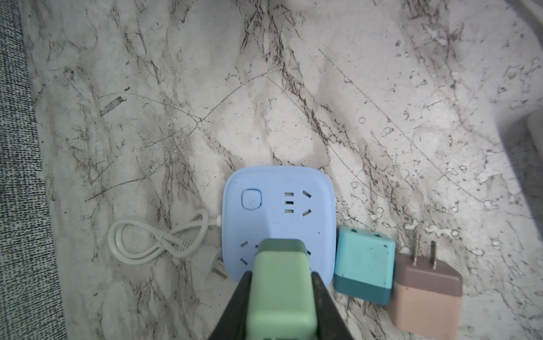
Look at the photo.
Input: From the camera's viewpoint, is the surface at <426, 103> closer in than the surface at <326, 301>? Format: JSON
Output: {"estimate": false}
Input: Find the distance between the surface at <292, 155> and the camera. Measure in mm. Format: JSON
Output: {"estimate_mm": 184}
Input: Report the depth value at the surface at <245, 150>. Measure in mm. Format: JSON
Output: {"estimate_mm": 196}
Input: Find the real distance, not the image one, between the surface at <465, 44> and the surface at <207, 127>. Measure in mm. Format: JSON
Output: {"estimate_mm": 237}
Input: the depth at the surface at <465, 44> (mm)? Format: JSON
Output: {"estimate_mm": 150}
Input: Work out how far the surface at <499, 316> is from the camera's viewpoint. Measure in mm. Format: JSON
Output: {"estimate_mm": 144}
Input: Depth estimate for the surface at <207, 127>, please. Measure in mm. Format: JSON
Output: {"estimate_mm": 207}
